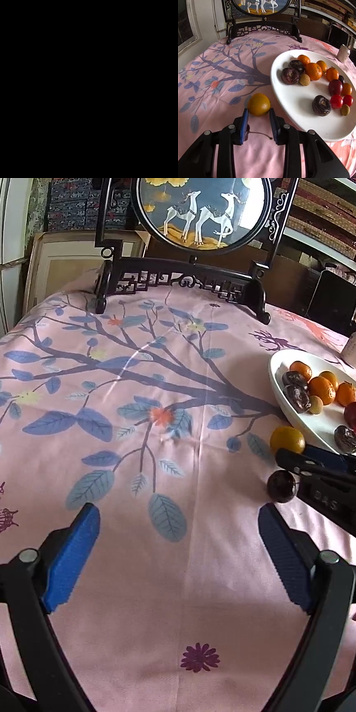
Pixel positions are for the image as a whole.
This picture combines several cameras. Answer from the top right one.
Prompt: For this image, determine the depth of point (245, 105).
Response: 15.0 cm.

Prompt: Find the distance between the loose orange seen at (258, 104) and the camera.
Response: 11.5 cm.

Prompt: farther from camera: point (271, 142) or the white plate seen at (295, 95)?
Response: The white plate seen at (295, 95).

Prompt: Looking at this photo, what's the depth of point (219, 50)?
Response: 31.4 cm.

Prompt: Could you estimate how far point (309, 116) is from the camera?
Response: 13.2 cm.

